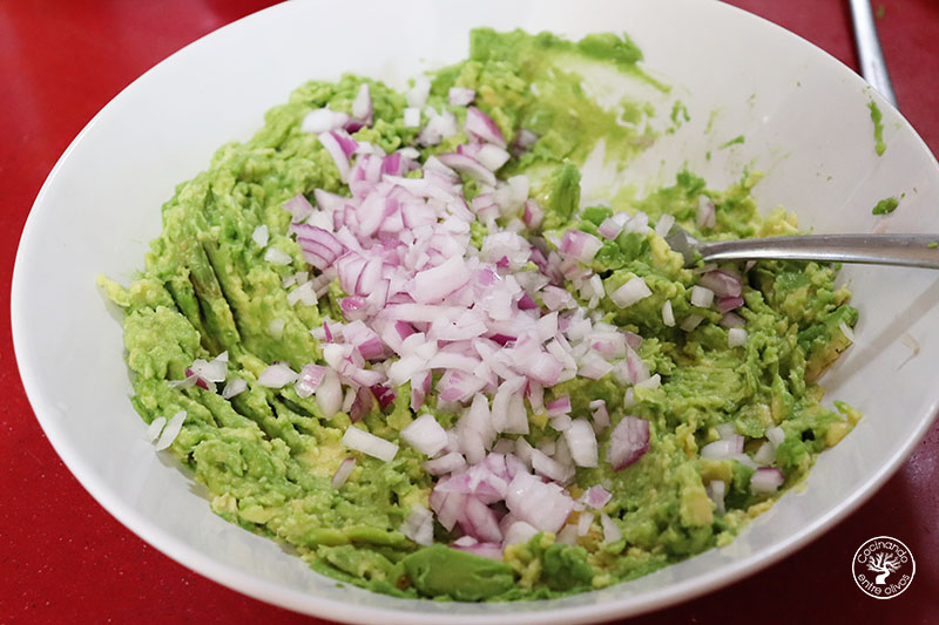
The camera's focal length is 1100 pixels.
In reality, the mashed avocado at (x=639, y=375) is 191 mm wide.
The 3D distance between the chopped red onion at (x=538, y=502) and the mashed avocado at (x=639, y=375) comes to 44 mm.
